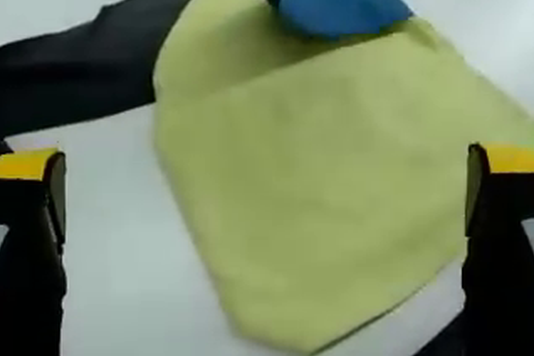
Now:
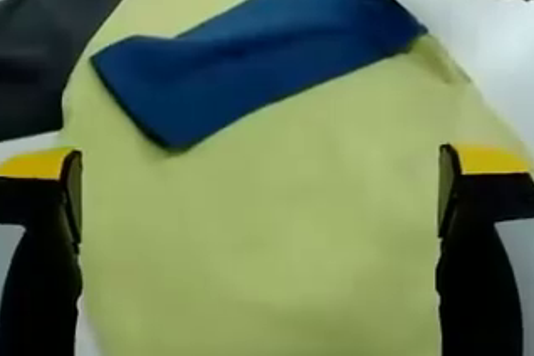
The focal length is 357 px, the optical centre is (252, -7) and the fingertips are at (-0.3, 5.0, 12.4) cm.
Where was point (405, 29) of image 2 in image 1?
[394, 12]
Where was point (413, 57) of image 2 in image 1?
[404, 35]
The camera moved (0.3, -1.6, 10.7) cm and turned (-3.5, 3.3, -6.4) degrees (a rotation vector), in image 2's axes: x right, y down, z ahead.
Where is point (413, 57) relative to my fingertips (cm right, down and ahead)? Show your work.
Match in image 1: (404, 35)
Lens distortion: significant, but it mostly cancels in the depth
Without the rotation = (404, 35) rotated by (3.5, -3.3, 6.4) degrees = (375, 27)
Disparity in x = 375 - 413 = -38 px
Pixels from centre = 375 - 252 = 123 px
Depth = (focal length * move right - pixels from centre * move ahead) / disparity = (357 * 0.3 - 123 * 10.7) / (-38) = (107.1 - 1316.1) / (-38) = -1209 / (-38) = 31.8 cm
Right of the camera: about 15.7 cm
Down from the camera: about 6.3 cm
Offset = (right, down, depth) - fingertips = (15.7, 6.3, 31.8) - (-0.3, 5.0, 12.4) = (16.0, 1.3, 19.4) cm
Would the fingertips close on that exact spot? no
